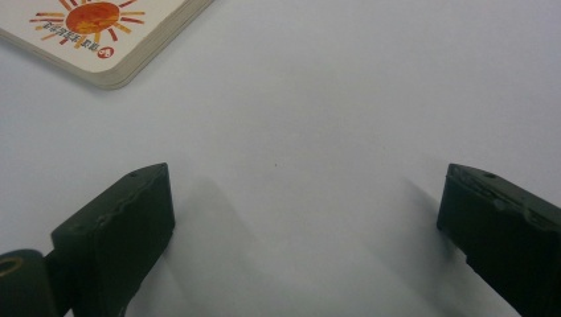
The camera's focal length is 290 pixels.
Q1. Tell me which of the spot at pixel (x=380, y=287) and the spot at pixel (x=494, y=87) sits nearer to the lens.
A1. The spot at pixel (x=380, y=287).

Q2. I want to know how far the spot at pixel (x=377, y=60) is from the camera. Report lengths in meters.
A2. 0.134 metres.

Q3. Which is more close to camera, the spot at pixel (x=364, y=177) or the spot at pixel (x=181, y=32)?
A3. The spot at pixel (x=364, y=177).

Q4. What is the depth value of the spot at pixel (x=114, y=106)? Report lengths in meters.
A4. 0.121 metres.

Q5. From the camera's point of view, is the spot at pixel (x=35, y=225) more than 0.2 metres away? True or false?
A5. False.

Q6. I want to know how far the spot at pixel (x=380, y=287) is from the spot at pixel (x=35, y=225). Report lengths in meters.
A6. 0.117 metres.

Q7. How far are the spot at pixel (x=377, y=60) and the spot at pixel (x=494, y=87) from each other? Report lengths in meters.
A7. 0.052 metres.

